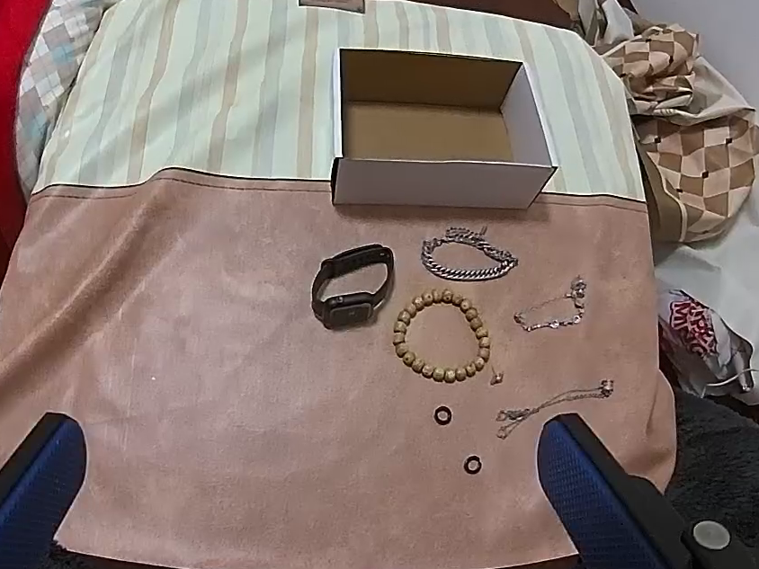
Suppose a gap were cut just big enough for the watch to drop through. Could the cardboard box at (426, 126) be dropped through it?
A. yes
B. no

B

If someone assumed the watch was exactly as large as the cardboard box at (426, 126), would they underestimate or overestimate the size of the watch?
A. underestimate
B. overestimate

B

